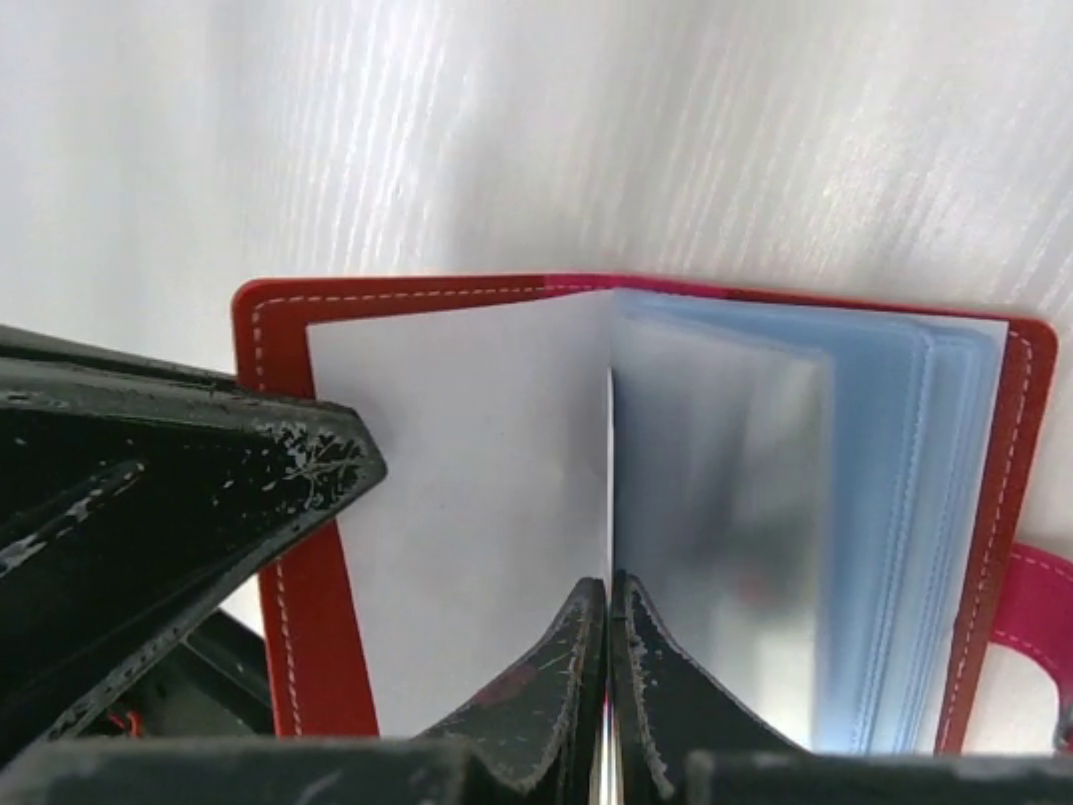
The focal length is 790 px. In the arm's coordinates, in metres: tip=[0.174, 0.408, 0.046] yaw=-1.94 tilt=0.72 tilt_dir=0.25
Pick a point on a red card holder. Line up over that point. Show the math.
Red card holder: at (1028, 600)
Spot straight below the gripper: (661, 552)
Error right in the picture ~ 0.071 m
Error up in the picture ~ 0.002 m
Picture right, in the arm's axes = (cos(yaw), sin(yaw)) = (cos(-1.94), sin(-1.94)) = (-0.361, -0.933)
Picture up, in the arm's axes = (-sin(yaw), cos(yaw)) = (0.933, -0.361)
Move = error right * picture right + error up * picture up = 0.071 * (-0.361, -0.933) + 0.002 * (0.933, -0.361) = (-0.024, -0.067) m
New position = tip + move = (0.174, 0.408) + (-0.024, -0.067) = (0.150, 0.341) m
Length of the move = sqrt((-0.024)**2 + (-0.067)**2) = 0.071 m
Lined up already (within 0.02 m)? 0.071 >= 0.02, so no
